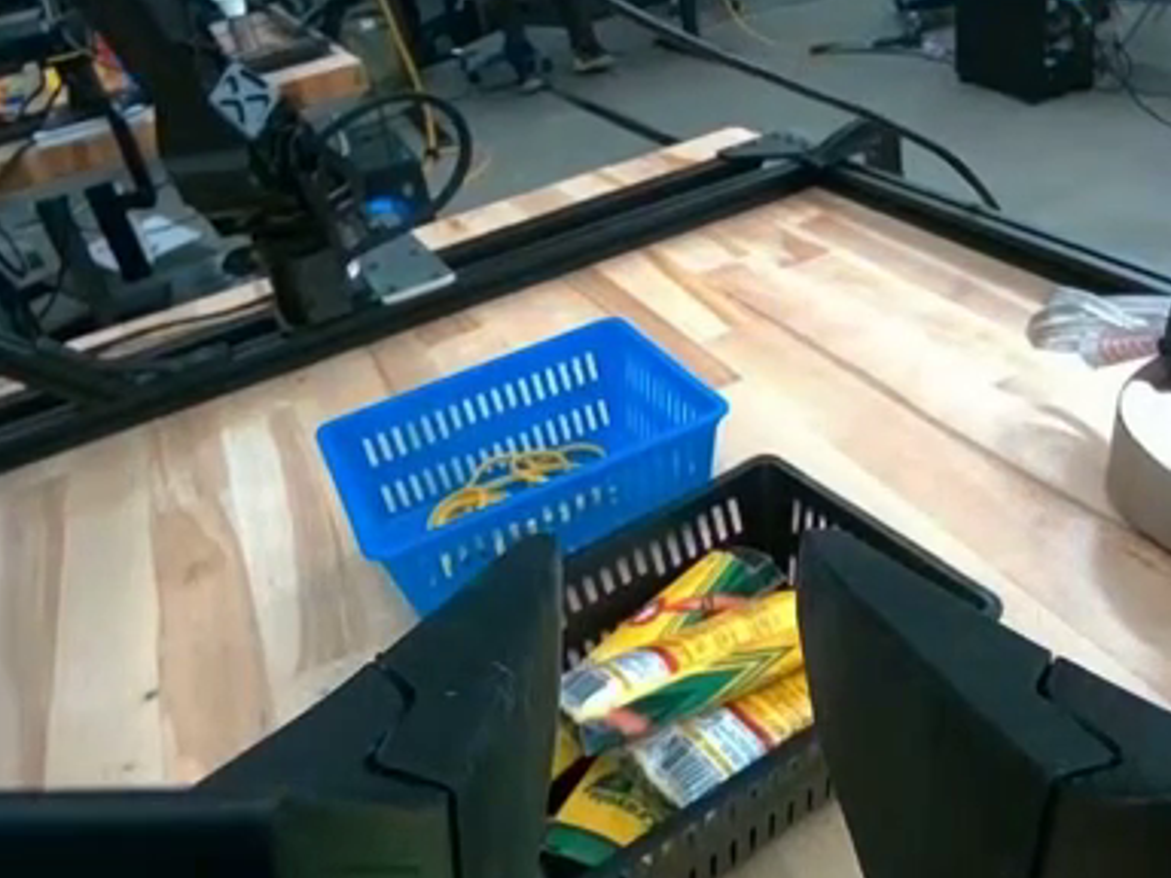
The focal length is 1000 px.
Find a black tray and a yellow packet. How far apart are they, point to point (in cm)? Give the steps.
Black tray: pixel (763, 504), depth ≈ 36.7 cm
Yellow packet: pixel (614, 809), depth ≈ 29.2 cm
Difference across the image ≈ 10.0 cm
Depth difference = 36.7 - 29.2 = 7.5 cm
Total distance = sqrt(difference across the image^2 + depth difference^2) = sqrt(10.0^2 + 7.5^2) = 12.5 cm
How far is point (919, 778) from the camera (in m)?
0.07
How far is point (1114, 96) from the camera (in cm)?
310.3
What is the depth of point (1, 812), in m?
0.04
